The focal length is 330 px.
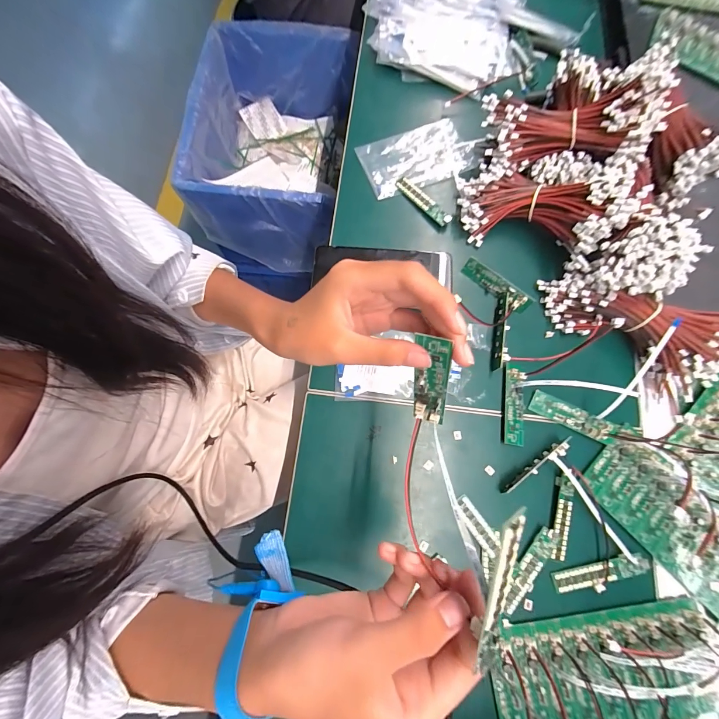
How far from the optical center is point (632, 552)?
0.987 ft

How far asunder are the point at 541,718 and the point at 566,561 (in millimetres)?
123

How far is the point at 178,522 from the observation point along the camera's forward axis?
41.3 centimetres

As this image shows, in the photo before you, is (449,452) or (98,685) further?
(449,452)

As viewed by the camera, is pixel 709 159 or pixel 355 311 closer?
pixel 355 311

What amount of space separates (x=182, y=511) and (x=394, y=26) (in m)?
0.680

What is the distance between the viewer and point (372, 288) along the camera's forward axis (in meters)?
0.183

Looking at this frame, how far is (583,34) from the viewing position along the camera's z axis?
46.1 cm

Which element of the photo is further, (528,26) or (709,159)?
(528,26)

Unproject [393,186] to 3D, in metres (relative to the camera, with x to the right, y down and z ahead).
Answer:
(0.042, -0.210, 0.398)

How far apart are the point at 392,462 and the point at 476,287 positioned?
0.715 feet

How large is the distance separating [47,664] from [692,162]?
2.257 feet

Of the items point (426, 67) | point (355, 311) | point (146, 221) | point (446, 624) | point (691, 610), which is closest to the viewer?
point (446, 624)

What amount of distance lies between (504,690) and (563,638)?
67mm

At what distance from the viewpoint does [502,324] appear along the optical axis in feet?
1.120

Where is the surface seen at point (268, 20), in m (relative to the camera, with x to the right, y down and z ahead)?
(-0.178, -0.662, 0.639)

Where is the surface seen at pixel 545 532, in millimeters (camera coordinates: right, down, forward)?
(173, 161, 303)

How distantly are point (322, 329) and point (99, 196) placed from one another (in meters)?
0.188

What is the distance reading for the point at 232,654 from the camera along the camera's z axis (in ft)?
0.629

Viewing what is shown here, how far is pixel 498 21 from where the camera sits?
1.405 feet

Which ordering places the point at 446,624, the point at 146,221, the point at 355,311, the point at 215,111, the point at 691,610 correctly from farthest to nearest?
1. the point at 215,111
2. the point at 691,610
3. the point at 146,221
4. the point at 355,311
5. the point at 446,624

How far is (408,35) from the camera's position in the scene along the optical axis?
0.418 meters

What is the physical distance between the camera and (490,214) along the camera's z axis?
1.203 ft
